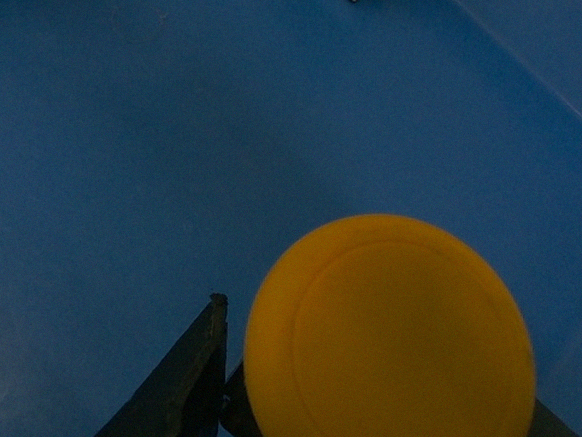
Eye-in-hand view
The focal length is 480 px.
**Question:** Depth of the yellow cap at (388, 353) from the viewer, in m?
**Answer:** Maybe 0.066 m.

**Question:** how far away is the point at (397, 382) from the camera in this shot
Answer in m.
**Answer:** That's 0.065 m.

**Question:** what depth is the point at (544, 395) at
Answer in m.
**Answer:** It's 0.141 m away.

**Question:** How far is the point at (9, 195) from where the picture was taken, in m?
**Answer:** It's 0.129 m away.

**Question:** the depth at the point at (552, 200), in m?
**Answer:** It's 0.171 m away.

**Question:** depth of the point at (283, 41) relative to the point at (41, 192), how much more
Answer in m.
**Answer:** The point at (283, 41) sits 0.035 m further back.

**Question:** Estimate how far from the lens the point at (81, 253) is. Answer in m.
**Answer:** The depth is 0.129 m.

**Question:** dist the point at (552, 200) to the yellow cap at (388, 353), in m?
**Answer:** Looks like 0.133 m.

